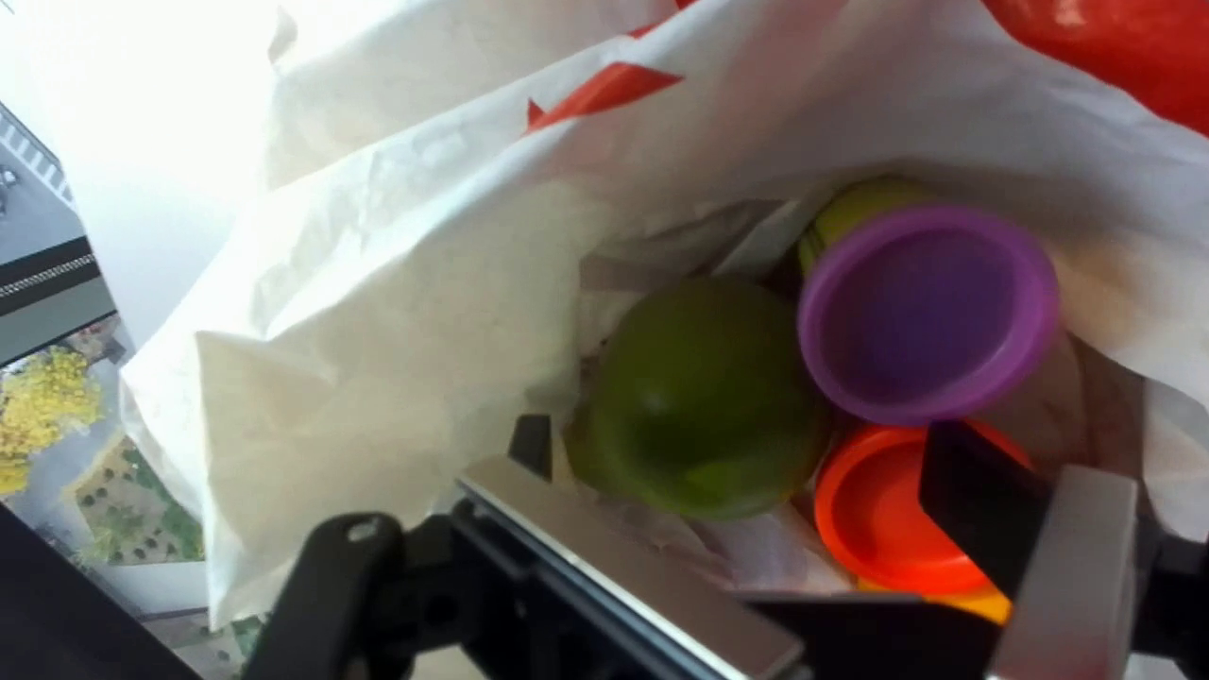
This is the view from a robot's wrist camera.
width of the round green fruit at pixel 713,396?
The round green fruit at pixel 713,396 is roughly 5.9 centimetres across.
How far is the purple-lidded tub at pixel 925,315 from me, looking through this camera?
The purple-lidded tub at pixel 925,315 sits 14.3 centimetres from the camera.
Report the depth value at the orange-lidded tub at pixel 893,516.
Along the camera's viewing axis, the orange-lidded tub at pixel 893,516 is 17.3 centimetres out.
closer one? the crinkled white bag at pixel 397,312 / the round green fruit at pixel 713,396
Of the crinkled white bag at pixel 397,312 and the round green fruit at pixel 713,396, the shallower in depth is the crinkled white bag.
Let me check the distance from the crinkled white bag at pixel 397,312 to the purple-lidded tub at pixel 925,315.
Straight-line distance, the crinkled white bag at pixel 397,312 to the purple-lidded tub at pixel 925,315: 10.6 centimetres.
